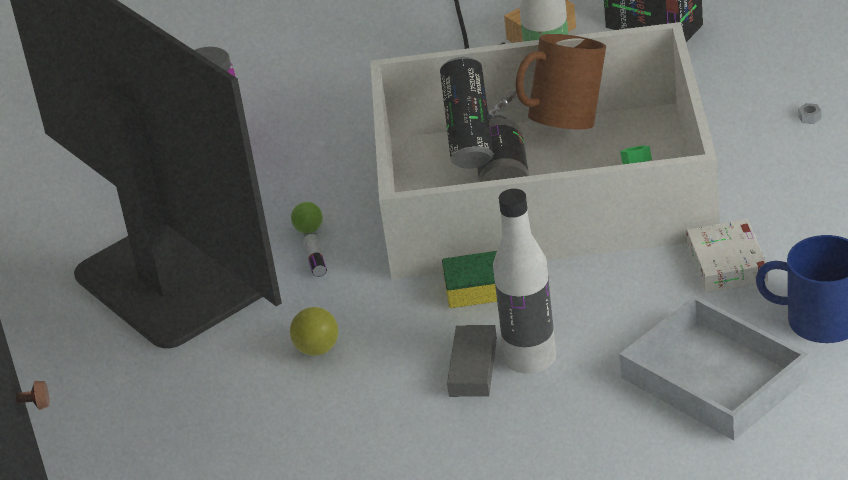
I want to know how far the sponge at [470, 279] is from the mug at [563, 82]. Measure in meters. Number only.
0.31
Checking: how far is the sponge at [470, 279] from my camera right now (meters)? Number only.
2.68
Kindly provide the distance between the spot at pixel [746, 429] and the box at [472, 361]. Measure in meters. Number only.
0.32
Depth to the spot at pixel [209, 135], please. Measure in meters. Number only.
2.49
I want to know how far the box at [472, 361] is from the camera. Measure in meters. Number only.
2.58
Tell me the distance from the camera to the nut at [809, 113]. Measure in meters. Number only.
2.90
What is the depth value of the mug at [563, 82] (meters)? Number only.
2.84
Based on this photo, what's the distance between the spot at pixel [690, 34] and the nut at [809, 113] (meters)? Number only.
0.26
